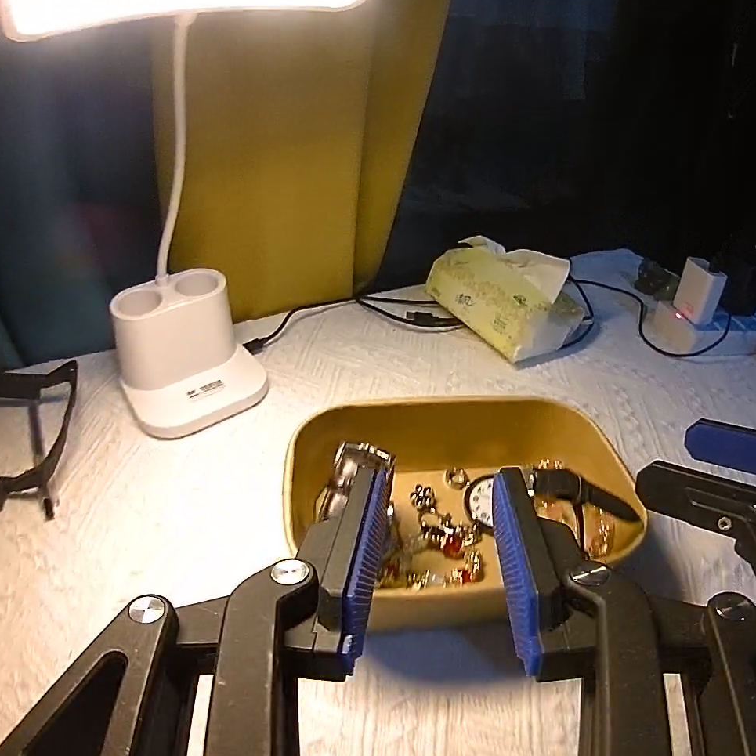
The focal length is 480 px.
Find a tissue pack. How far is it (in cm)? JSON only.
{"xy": [501, 304], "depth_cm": 38.1}
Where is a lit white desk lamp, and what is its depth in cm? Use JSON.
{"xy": [189, 363], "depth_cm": 31.2}
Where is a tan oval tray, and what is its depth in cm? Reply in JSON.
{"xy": [569, 425], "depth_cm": 26.8}
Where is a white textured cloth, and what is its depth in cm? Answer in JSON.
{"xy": [427, 744], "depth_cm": 15.2}
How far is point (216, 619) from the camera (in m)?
0.068
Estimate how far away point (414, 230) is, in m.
0.513
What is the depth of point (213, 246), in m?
0.357
